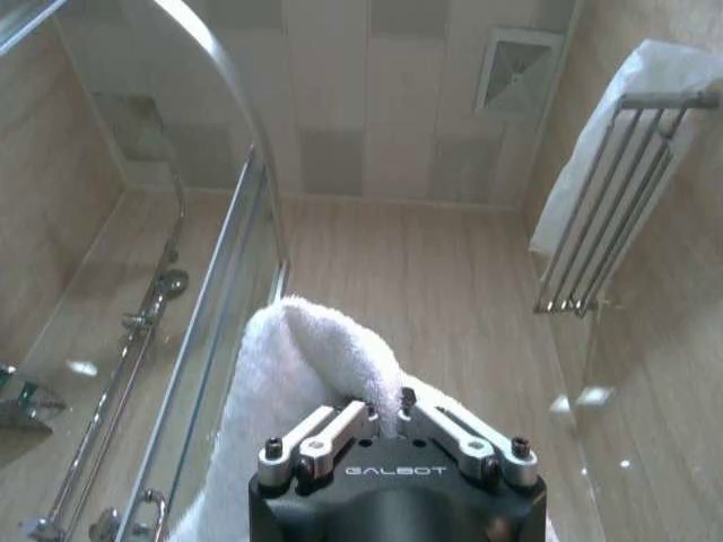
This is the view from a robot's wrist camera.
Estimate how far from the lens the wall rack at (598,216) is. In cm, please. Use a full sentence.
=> The wall rack at (598,216) sits 93.5 centimetres from the camera.
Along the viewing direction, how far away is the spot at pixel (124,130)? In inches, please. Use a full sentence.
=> The z-distance from the camera to the spot at pixel (124,130) is 50.9 inches.
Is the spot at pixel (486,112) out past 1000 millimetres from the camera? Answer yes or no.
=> Yes.
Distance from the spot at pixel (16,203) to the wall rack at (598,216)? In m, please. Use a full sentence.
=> As the crow flies, the wall rack at (598,216) to the spot at pixel (16,203) is 1.802 metres.
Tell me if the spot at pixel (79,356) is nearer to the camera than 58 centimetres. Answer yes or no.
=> No.
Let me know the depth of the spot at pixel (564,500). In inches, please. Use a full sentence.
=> The depth of the spot at pixel (564,500) is 43.4 inches.
